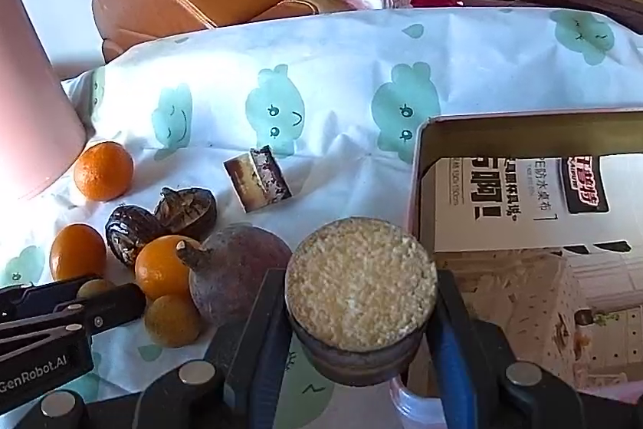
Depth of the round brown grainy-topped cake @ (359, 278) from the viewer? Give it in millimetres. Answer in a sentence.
The round brown grainy-topped cake @ (359, 278) lies at roughly 100 mm from the camera.
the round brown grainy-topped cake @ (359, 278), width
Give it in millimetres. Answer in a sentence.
The real width of the round brown grainy-topped cake @ (359, 278) is roughly 33 mm.
